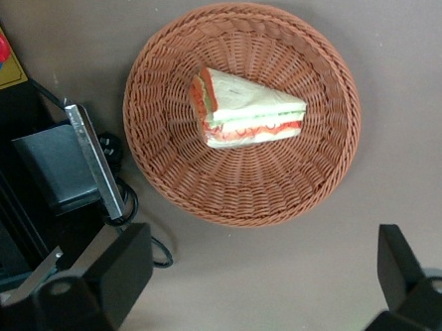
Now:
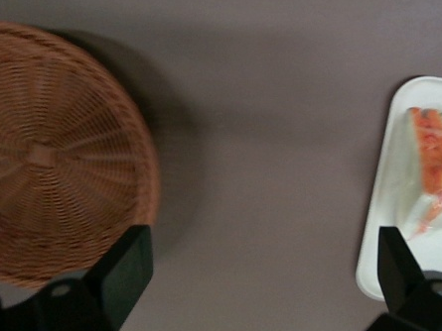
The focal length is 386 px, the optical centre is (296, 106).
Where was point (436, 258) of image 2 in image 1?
out of view
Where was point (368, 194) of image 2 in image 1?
out of view
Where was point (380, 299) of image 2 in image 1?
out of view
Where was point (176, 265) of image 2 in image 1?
[368, 176]
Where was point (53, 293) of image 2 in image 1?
on the gripper
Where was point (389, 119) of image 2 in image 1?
out of view
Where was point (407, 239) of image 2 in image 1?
out of view
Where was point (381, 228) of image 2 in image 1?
on the gripper
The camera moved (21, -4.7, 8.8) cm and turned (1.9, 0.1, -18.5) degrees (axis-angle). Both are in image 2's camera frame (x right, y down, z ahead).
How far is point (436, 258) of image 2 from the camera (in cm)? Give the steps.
Match in image 1: out of view, so can't triangulate
Estimated depth: about 43.6 cm
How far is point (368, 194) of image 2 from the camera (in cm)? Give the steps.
Match in image 1: out of view, so can't triangulate
Estimated depth: about 42.8 cm
